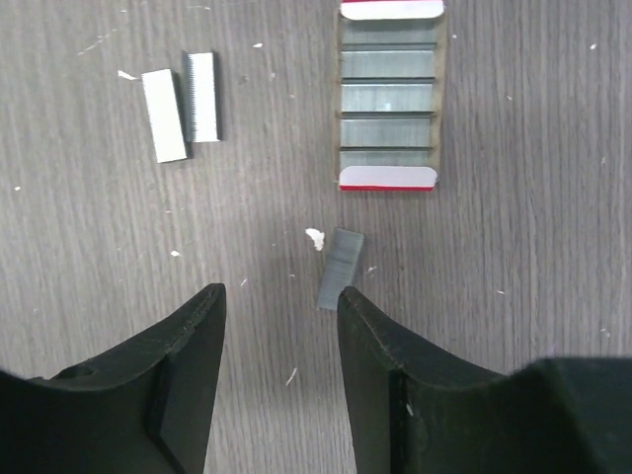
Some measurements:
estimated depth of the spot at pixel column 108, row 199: 184 millimeters
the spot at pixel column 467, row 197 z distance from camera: 182 millimeters
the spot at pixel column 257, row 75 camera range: 176 millimeters
